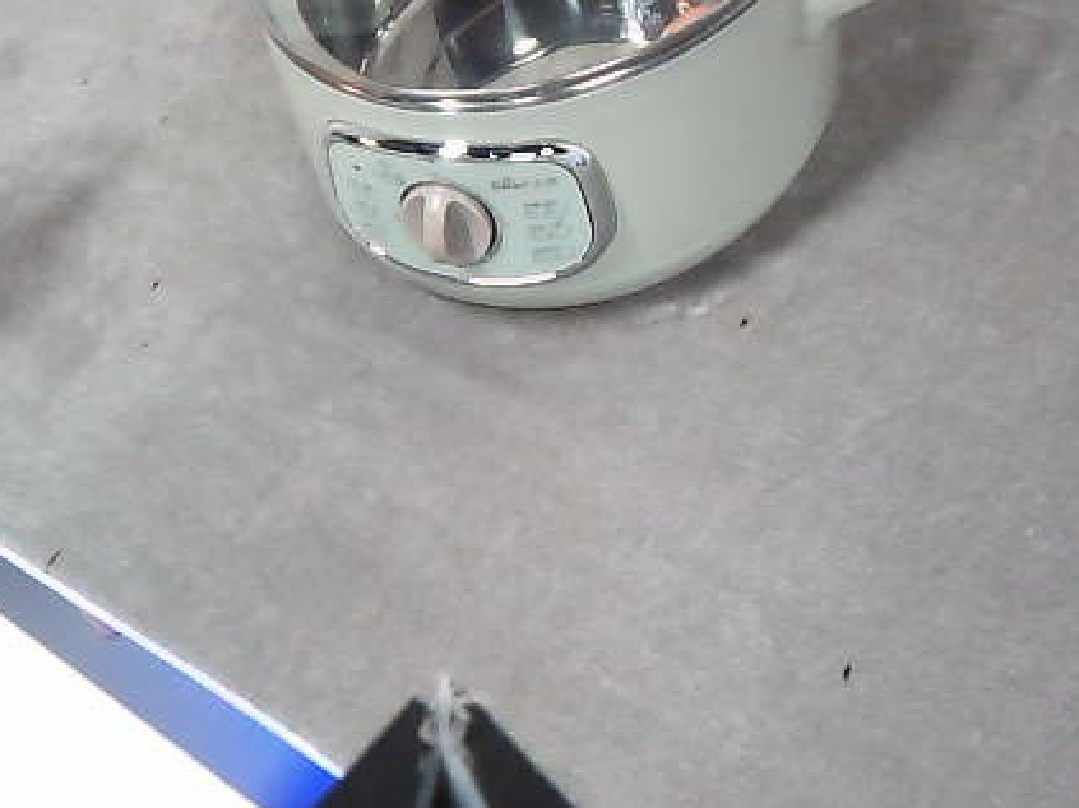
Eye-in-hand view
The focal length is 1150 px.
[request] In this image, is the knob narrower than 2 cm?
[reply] No
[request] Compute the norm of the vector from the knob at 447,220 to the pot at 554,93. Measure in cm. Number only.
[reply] 6.4
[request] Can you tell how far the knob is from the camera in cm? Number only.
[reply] 44.2
